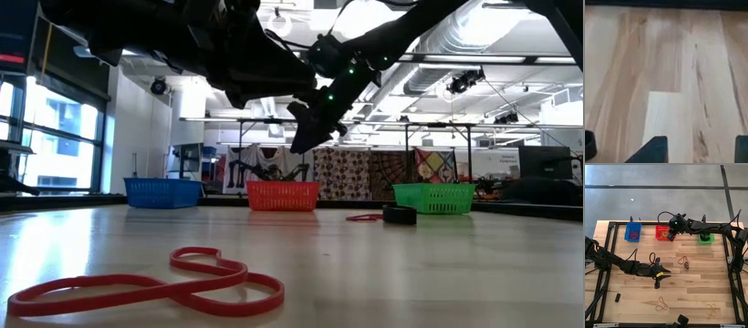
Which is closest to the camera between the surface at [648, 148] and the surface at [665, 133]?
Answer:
the surface at [648, 148]
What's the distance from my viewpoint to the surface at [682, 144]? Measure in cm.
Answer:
about 30.5 centimetres
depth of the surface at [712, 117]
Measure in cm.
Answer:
about 33.3 centimetres
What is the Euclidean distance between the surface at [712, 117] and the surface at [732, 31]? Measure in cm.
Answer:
about 17.7 centimetres
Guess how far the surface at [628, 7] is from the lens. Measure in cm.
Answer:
about 52.5 centimetres
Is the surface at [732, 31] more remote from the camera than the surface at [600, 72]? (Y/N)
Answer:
Y
